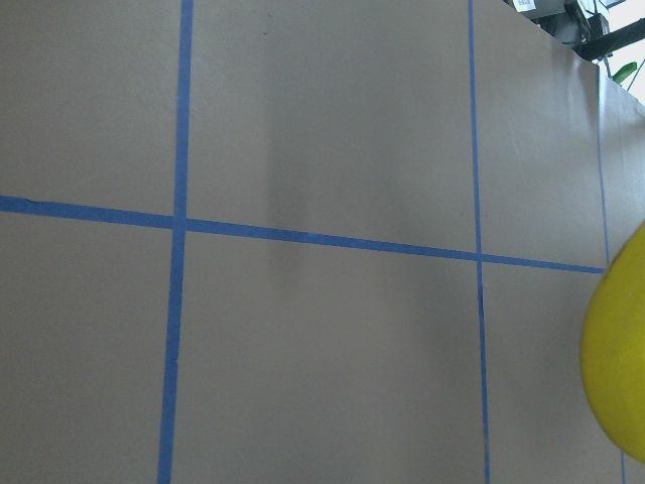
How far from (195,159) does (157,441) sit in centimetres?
21.3

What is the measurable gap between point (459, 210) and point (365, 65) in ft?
0.693

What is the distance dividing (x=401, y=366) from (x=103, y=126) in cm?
35.9

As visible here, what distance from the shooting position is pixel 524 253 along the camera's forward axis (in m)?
0.669

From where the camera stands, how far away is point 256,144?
1.352 feet

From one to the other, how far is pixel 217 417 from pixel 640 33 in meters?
1.071

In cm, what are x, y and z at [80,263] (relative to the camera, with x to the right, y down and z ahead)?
(-16.4, 1.3, 31.6)

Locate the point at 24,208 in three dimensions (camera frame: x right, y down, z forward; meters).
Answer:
(-0.191, -0.023, 0.300)

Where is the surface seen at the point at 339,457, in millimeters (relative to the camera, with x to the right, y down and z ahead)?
(15, 197, 431)

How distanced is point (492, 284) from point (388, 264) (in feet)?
0.629

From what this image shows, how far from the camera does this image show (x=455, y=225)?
0.576 m

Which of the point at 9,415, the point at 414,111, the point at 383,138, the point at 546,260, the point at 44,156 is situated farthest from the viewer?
the point at 546,260

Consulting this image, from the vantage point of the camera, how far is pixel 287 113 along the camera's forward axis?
0.437m

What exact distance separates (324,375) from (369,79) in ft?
1.034

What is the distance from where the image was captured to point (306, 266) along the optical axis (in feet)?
1.417

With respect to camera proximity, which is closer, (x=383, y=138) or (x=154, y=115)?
(x=154, y=115)

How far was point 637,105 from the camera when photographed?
3.363 ft

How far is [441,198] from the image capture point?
56.6 centimetres

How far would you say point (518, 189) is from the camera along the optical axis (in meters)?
0.678

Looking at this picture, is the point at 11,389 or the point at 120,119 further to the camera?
the point at 120,119

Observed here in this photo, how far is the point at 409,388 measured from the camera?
498mm

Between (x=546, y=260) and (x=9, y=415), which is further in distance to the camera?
(x=546, y=260)

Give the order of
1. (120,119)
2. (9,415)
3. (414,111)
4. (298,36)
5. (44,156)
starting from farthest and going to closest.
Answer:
(414,111)
(298,36)
(120,119)
(44,156)
(9,415)
